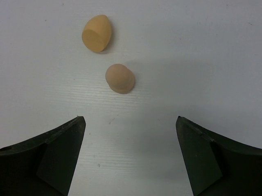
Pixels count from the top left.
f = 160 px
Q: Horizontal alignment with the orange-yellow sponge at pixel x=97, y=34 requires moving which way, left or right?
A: left
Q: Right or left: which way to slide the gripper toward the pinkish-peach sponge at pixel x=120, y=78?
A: left
